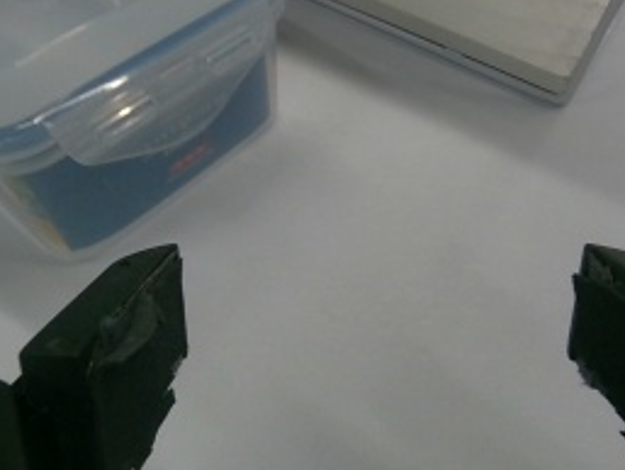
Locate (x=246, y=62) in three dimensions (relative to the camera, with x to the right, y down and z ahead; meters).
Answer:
(-0.023, -0.061, 0.190)

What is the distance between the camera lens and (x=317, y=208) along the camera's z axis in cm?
21.6

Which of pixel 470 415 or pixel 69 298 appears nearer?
pixel 470 415

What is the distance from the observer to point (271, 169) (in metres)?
0.227

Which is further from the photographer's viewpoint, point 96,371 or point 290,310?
point 290,310

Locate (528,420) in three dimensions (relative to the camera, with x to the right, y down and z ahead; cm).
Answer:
(7.2, 6.1, 17.1)

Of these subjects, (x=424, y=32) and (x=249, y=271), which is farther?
(x=424, y=32)

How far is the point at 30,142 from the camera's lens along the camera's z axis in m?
0.147

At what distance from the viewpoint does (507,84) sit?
0.257 metres

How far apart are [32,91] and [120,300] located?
4.11 inches

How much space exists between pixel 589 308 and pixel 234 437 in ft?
0.389

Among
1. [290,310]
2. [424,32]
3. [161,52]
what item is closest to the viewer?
[161,52]

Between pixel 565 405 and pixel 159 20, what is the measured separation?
18.4 cm

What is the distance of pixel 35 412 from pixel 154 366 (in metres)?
0.018

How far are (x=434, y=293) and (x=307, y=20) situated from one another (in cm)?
16.9

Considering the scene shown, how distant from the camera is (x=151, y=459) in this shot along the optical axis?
16.3 centimetres

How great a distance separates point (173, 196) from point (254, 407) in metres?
0.091

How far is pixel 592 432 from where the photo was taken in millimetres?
169

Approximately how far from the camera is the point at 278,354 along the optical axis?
18.2cm

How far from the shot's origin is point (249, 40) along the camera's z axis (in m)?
0.185

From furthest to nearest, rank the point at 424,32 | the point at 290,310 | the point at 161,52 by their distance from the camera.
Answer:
the point at 424,32, the point at 290,310, the point at 161,52

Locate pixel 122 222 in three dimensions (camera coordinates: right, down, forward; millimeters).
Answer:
(-71, -4, 201)

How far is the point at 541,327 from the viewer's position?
0.620 ft
